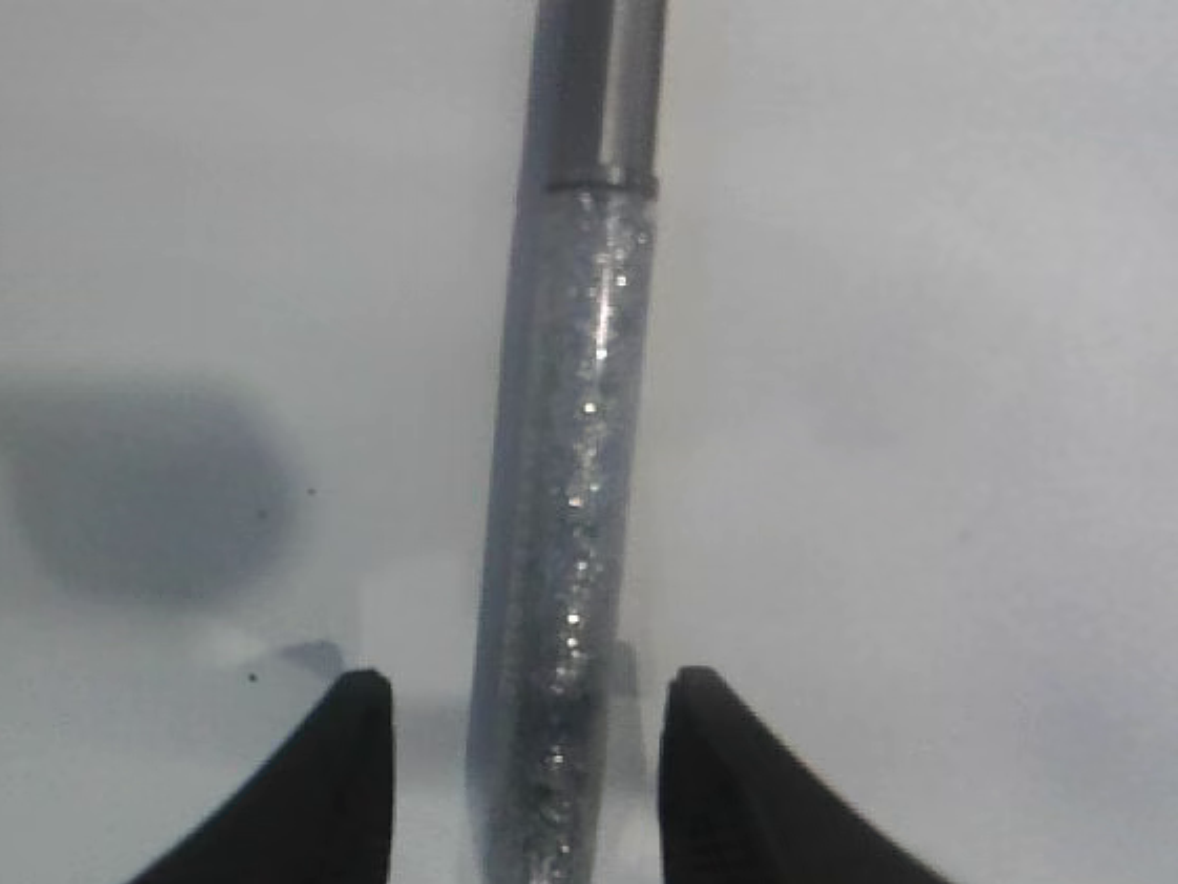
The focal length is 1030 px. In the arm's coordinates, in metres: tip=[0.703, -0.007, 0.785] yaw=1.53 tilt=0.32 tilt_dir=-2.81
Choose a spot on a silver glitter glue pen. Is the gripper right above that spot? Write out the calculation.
Silver glitter glue pen: pixel (570, 546)
Going straight down, the gripper lands at: (535, 713)
Offset right in the image ≈ 0.004 m
Offset up in the image ≈ 0.021 m
Image right, in the arm's axes = (cos(yaw), sin(yaw)) = (cos(1.53), sin(1.53)) = (0.041, 0.999)
Image up, in the arm's axes = (-sin(yaw), cos(yaw)) = (-0.999, 0.041)
Move = offset right × image right + offset up × image up = 0.004 × (0.041, 0.999) + 0.021 × (-0.999, 0.041) = (-0.021, 0.005) m
New position = tip + move = (0.703, -0.007) + (-0.021, 0.005) = (0.682, -0.002) m
Distance to move = √((-0.021)² + 0.005²) = 0.022 m
Lined up (within 0.02 m)? 0.022 ≥ 0.02, so no
